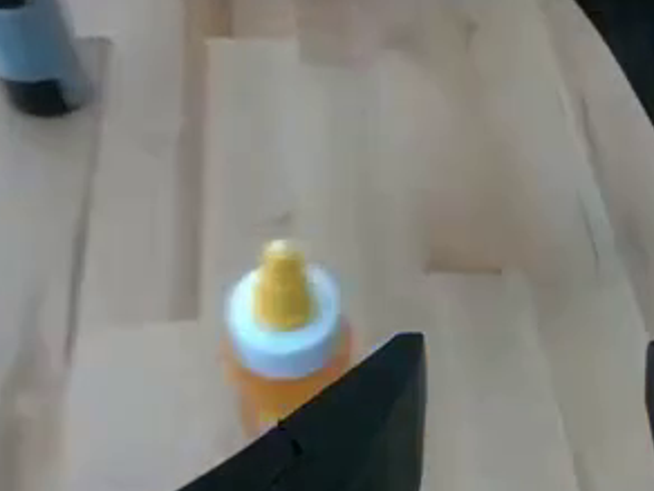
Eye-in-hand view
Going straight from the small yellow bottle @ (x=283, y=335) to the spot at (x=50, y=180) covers 7.2 in.
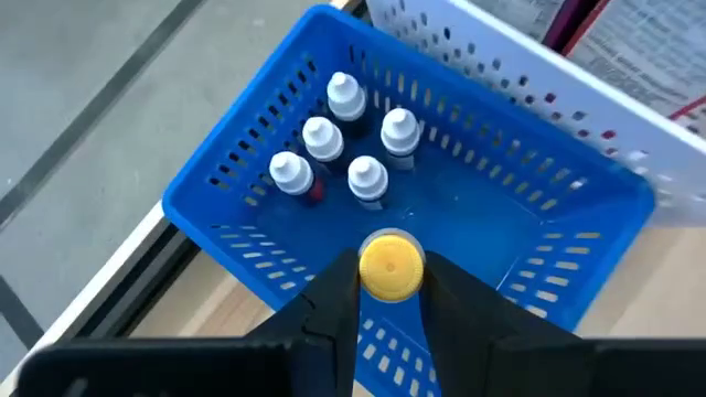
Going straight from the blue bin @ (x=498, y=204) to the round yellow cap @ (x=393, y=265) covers 4.2 in.
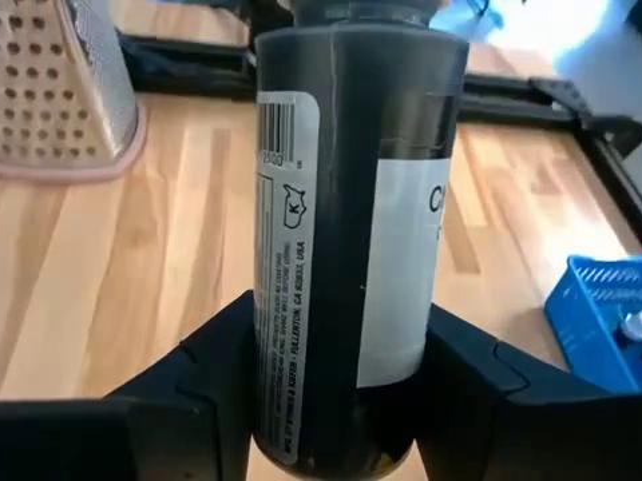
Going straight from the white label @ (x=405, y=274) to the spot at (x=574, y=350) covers 12.8 in.
